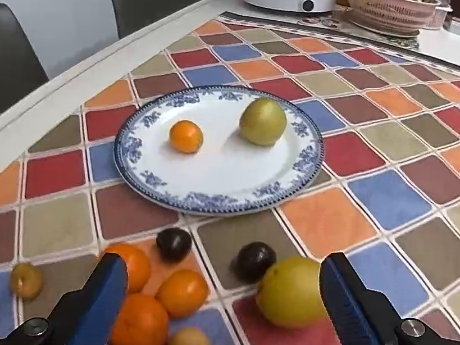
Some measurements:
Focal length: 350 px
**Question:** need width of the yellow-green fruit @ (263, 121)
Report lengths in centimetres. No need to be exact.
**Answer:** around 4 cm

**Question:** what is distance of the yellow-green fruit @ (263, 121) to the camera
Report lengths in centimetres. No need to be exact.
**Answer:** around 34 cm

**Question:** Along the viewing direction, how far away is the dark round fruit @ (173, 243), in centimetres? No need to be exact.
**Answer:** around 25 cm

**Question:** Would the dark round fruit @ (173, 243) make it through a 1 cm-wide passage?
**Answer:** no

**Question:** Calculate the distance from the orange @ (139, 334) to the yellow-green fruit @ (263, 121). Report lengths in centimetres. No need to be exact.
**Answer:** around 23 cm

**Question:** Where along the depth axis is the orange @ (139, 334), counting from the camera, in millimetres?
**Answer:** around 183 mm

